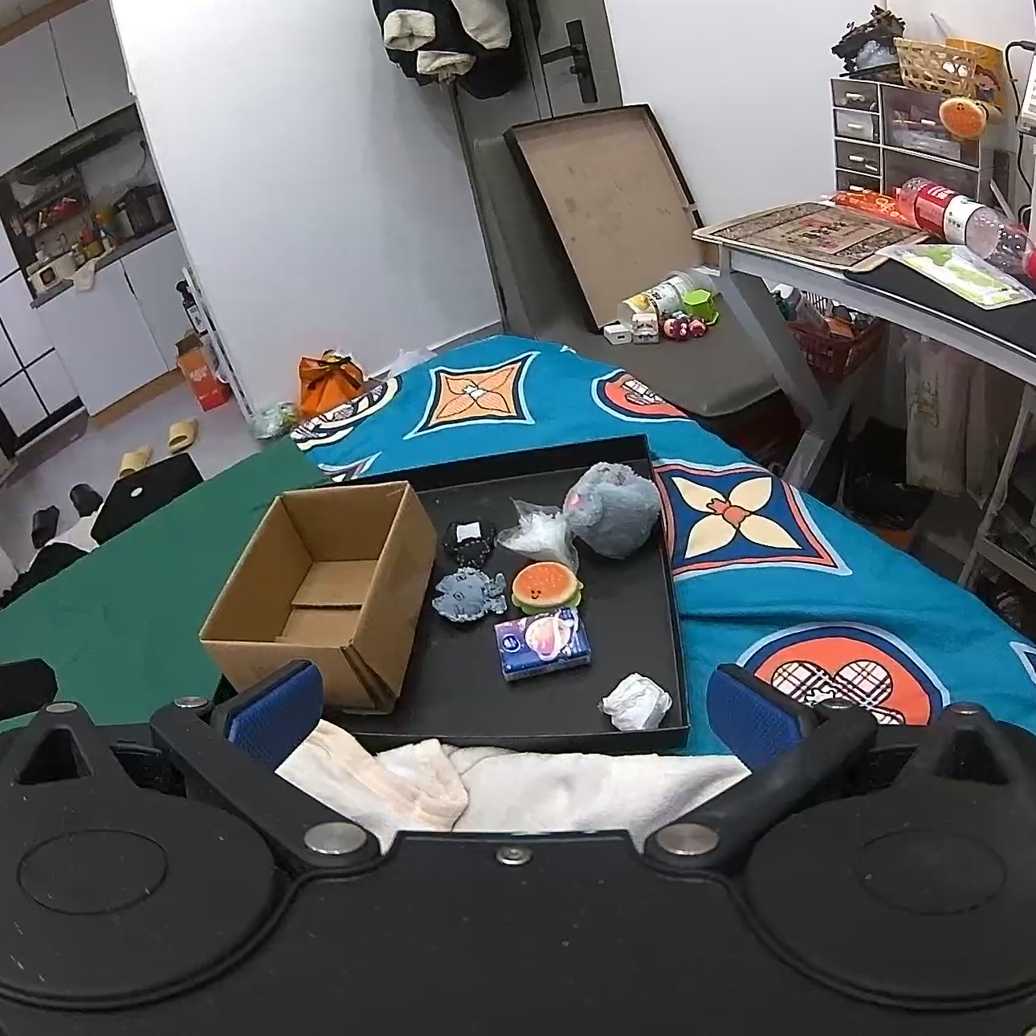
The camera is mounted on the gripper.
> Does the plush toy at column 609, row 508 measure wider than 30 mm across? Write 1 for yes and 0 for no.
1
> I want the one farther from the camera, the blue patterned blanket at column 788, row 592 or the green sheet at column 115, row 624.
Farther: the green sheet
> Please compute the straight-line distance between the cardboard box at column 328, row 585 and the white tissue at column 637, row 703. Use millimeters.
Estimated: 344 mm.
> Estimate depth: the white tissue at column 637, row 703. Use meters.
I'd say 0.418 m.
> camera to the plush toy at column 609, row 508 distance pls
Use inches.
Its depth is about 20.5 in.
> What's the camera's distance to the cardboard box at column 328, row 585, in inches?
Depth: 23.7 in.
